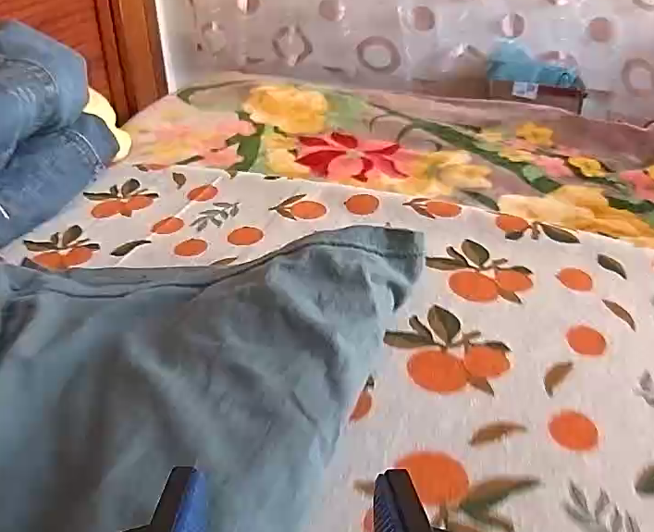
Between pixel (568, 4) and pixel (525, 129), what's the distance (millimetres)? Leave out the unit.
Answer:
880
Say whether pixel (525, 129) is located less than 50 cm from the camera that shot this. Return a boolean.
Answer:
False
